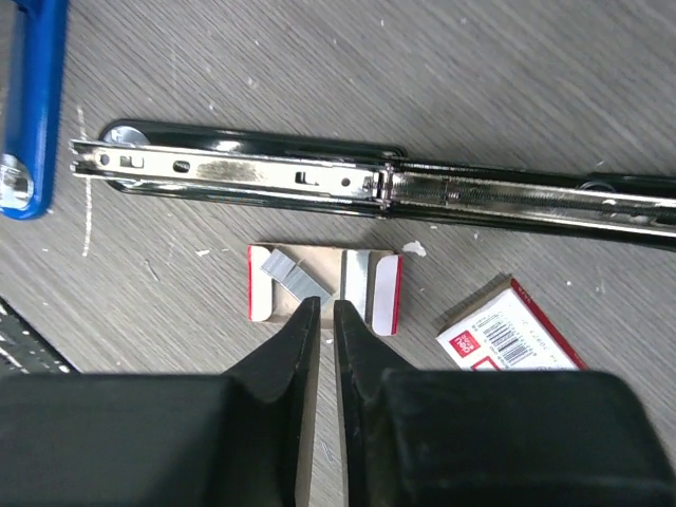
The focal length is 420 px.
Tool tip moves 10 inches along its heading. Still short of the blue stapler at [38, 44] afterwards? No
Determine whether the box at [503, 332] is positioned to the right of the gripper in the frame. Yes
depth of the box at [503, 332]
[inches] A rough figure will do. 7
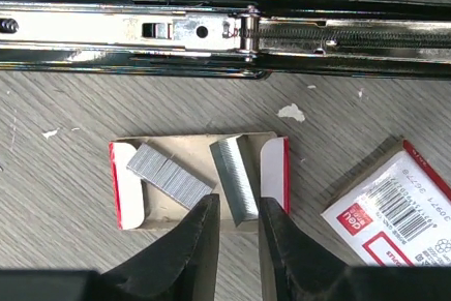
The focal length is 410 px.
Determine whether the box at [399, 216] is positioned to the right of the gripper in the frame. Yes
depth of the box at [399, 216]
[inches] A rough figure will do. 6
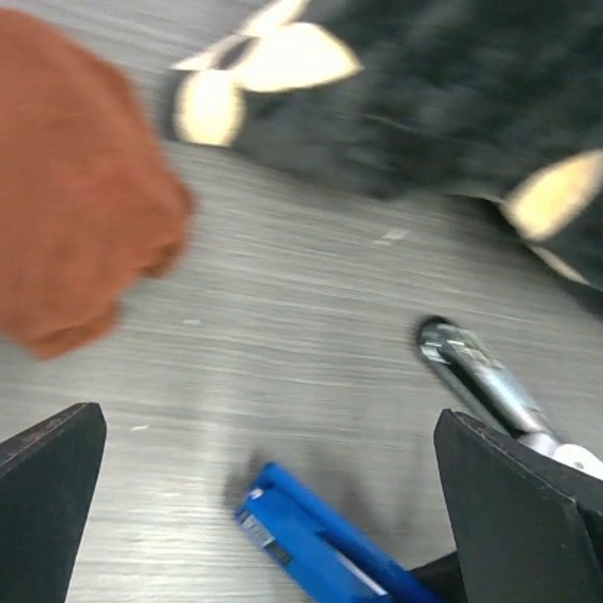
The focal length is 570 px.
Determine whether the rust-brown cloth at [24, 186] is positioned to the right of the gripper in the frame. No
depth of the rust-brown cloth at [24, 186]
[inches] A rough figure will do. 11
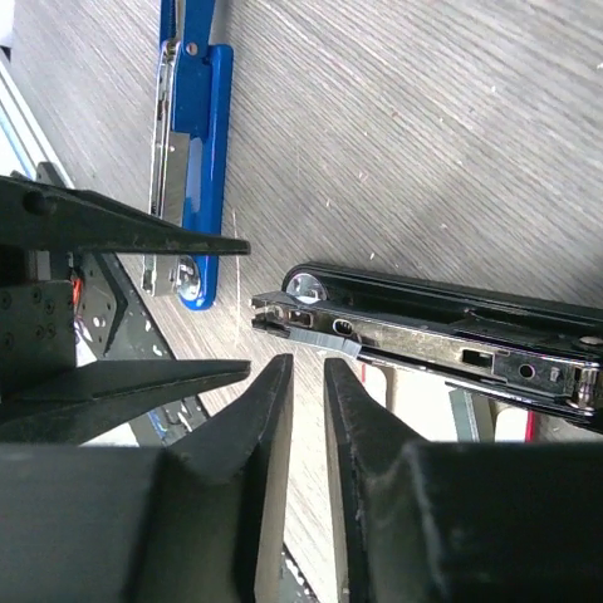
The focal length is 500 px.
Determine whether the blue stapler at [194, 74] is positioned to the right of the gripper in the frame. No
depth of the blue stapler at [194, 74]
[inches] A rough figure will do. 10
